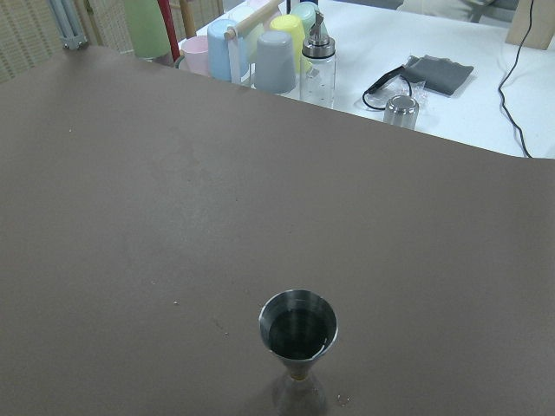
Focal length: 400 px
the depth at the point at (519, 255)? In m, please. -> 0.408
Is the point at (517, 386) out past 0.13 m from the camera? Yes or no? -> yes
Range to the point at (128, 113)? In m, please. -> 0.616
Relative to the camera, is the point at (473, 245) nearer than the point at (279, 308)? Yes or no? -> no
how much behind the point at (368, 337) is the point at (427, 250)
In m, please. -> 0.065
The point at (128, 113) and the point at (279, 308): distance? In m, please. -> 0.475
